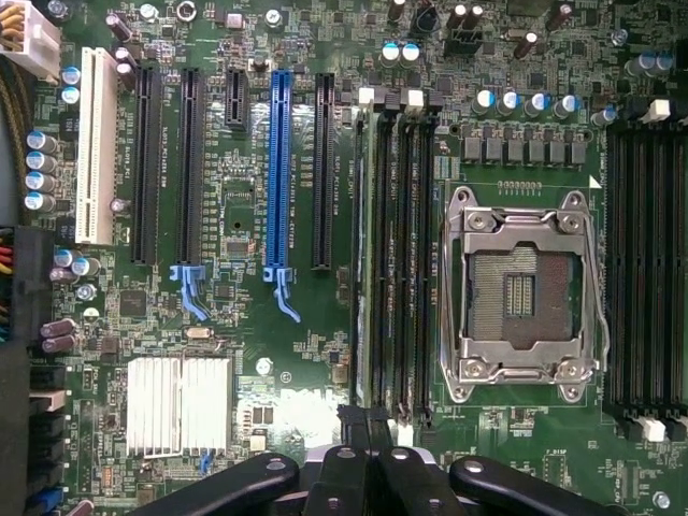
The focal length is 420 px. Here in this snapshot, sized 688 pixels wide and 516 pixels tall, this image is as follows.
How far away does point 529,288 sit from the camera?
203 mm

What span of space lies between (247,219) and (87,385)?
0.351ft

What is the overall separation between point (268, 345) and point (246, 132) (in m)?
0.101

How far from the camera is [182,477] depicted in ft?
0.645

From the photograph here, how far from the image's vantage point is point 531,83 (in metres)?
0.207

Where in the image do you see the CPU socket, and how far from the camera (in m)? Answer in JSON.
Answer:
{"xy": [522, 291], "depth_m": 0.203}

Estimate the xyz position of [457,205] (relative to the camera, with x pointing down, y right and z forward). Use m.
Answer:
(-0.027, 0.055, 0.203)

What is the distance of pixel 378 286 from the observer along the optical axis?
0.200 meters

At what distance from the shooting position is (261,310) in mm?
199

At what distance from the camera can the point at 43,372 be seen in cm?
18.7

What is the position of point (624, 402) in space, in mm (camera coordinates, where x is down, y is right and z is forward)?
(68, 137, 204)

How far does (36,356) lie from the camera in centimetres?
19.3

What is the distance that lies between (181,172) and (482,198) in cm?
14.3

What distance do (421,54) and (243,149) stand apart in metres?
0.098

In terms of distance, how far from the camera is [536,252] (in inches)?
7.98
